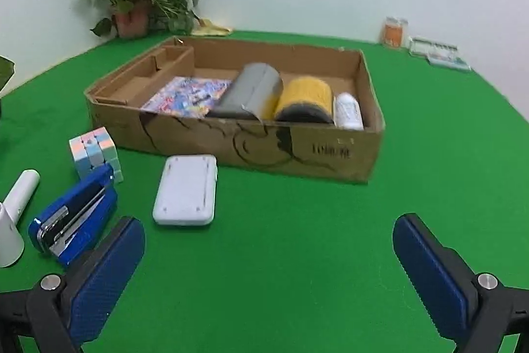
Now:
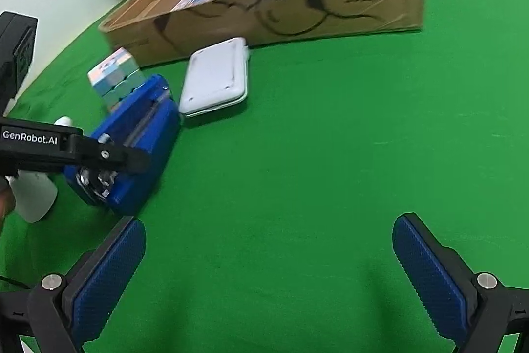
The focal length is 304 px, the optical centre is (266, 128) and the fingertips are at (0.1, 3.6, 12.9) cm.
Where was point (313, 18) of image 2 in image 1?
[280, 157]
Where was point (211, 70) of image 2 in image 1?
[185, 186]
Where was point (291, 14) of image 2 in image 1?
[262, 149]
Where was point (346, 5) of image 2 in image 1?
[310, 154]
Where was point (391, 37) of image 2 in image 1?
[339, 188]
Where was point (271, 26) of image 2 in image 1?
[242, 154]
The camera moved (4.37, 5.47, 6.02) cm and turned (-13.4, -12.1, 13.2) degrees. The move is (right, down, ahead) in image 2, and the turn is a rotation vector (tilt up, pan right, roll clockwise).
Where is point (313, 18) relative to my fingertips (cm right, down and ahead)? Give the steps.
In image 1: (280, 157)
Lens distortion: too large to triangulate
Estimated depth: about 31.7 cm
Right of the camera: about 5.2 cm
Down from the camera: about -12.1 cm
Offset = (right, down, depth) - fingertips = (5.2, -12.1, 31.7) - (0.1, 3.6, 12.9) = (5.1, -15.7, 18.8) cm
Between the fingers? no
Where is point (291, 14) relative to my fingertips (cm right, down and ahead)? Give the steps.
In image 1: (262, 149)
Lens distortion: too large to triangulate
Estimated depth: about 31.8 cm
Right of the camera: about 2.8 cm
Down from the camera: about -12.6 cm
Offset = (right, down, depth) - fingertips = (2.8, -12.6, 31.8) - (0.1, 3.6, 12.9) = (2.7, -16.2, 18.9) cm
Between the fingers? no
